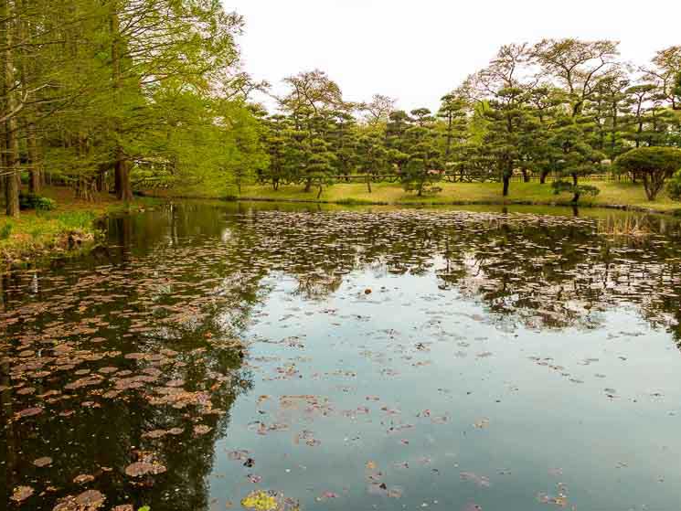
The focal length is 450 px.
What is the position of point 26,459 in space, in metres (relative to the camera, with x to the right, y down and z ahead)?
(-2.71, 1.76, 3.86)

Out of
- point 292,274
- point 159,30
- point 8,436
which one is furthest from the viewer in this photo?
point 159,30

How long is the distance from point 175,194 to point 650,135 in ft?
151

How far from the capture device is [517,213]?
30.7 metres

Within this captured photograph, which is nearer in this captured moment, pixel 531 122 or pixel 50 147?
pixel 50 147

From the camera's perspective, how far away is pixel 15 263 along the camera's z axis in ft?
40.1

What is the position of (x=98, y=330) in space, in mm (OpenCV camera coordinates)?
(-3814, 1179, 7064)

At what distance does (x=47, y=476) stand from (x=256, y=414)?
190 centimetres

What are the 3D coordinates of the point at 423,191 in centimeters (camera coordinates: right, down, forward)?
(787, -608, 4331)

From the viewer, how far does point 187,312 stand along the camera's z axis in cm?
815

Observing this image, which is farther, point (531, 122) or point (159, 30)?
point (531, 122)

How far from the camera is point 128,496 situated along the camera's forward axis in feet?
11.3

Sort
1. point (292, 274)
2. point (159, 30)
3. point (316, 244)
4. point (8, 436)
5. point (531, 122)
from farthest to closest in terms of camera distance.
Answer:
point (531, 122) → point (159, 30) → point (316, 244) → point (292, 274) → point (8, 436)

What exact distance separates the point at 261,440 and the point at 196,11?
23.1 m

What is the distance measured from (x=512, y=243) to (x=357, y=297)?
955 centimetres

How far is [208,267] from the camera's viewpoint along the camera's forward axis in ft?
40.1

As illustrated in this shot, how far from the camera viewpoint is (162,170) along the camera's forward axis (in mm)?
35485

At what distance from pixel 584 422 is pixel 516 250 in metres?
11.2

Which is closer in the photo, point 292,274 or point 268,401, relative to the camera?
point 268,401

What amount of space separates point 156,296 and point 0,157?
15447 millimetres

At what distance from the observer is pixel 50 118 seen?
13894 mm

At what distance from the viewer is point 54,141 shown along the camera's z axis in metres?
25.9

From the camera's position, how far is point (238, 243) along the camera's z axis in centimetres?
1675
